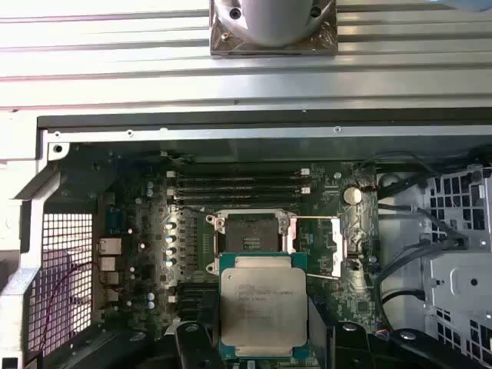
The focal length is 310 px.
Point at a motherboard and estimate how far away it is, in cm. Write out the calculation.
Position in the image: (177, 217)
Edge pixels: (99, 252), (377, 242)
Apparent size = √((377 - 99)² + (252 - 242)²) = 278 px
Actual size ≈ 30.1 cm
Distance = focal length · actual size / apparent size = 310 · 30.1 / 278 = 33.6 cm
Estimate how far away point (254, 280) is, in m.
0.153
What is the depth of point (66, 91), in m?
0.378
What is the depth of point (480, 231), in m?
0.272
